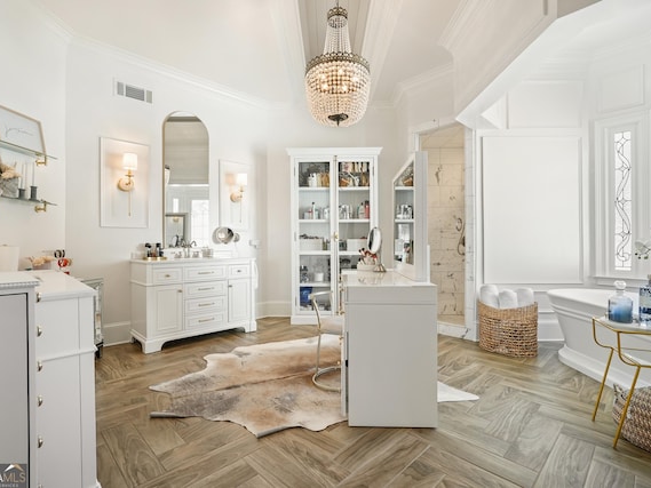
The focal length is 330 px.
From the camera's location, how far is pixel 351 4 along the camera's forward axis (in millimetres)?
3238

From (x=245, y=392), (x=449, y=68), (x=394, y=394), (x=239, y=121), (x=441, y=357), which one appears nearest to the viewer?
(x=394, y=394)

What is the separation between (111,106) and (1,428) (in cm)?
361

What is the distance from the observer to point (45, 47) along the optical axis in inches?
120

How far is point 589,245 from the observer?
382cm

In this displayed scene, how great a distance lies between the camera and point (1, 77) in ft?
8.53

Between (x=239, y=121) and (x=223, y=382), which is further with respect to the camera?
(x=239, y=121)

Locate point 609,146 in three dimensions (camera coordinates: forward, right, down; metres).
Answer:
(3.69, 3.13, -1.07)

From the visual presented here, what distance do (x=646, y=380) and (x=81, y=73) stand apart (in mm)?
5786

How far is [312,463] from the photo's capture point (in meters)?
1.74

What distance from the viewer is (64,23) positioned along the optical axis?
3.18m

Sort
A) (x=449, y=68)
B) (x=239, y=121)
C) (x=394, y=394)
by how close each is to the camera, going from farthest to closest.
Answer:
(x=239, y=121) → (x=449, y=68) → (x=394, y=394)

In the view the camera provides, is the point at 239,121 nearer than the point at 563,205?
No

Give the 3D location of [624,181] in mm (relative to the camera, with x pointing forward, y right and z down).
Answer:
(3613, 3228, -680)

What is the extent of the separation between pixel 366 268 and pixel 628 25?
339 centimetres

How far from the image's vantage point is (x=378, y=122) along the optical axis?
520cm

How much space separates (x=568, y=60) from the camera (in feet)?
12.3

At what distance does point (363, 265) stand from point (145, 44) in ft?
11.0

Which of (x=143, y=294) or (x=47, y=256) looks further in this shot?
(x=143, y=294)

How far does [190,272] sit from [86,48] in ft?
8.67

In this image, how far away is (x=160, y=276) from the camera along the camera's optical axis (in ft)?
11.7

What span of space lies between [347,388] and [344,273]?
1.05 meters

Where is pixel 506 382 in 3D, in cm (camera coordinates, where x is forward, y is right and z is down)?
(277, 151, 116)
